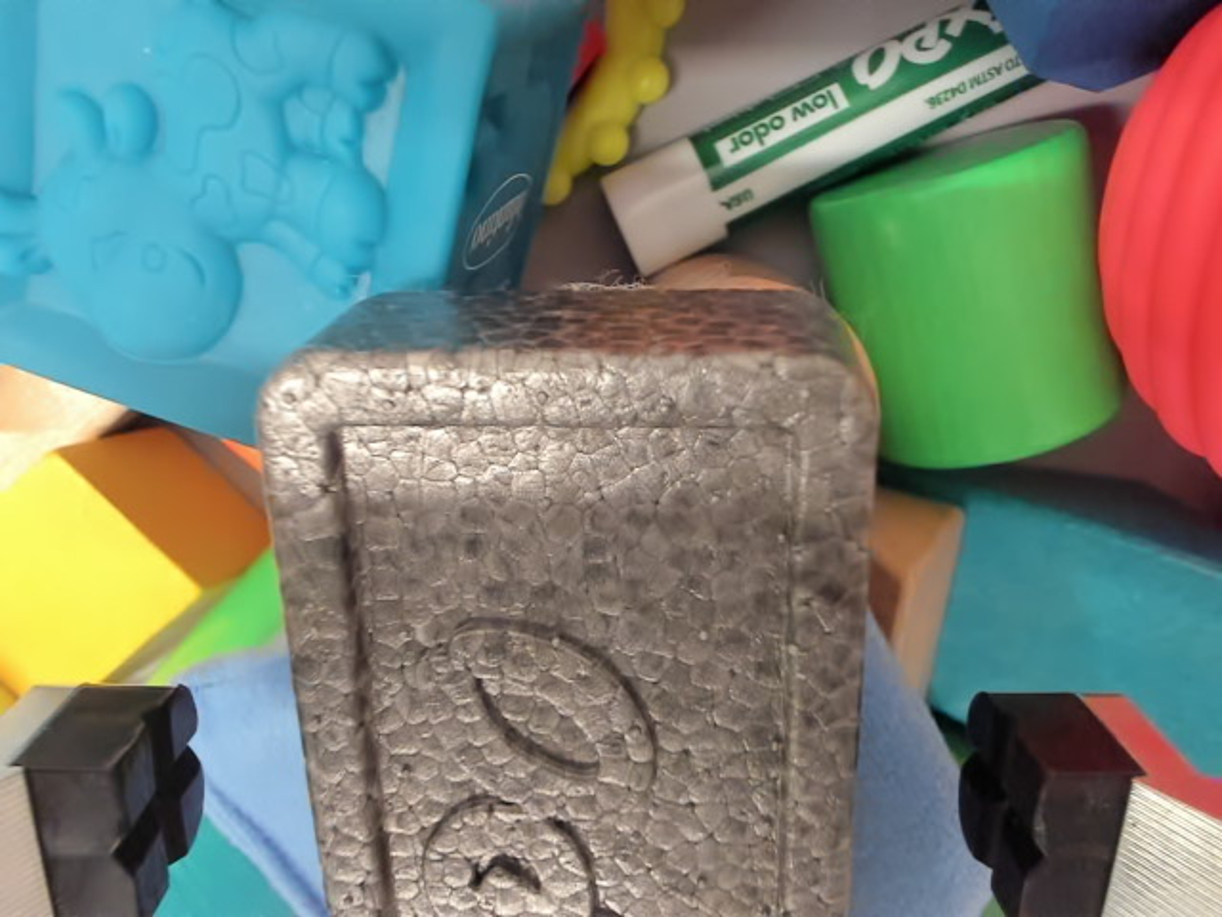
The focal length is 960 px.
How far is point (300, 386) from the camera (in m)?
0.08
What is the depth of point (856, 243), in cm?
15.4
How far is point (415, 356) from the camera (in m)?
0.08
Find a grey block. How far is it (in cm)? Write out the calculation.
Position in the image: (569, 516)
Opposite edges: (287, 603), (863, 603)
Span in the image = 863 - 287 = 576 px
Physical span ≈ 4.9 cm
Distance from the camera = focal length · physical span / span in the image = 960 · 4.9 / 576 = 8.2 cm
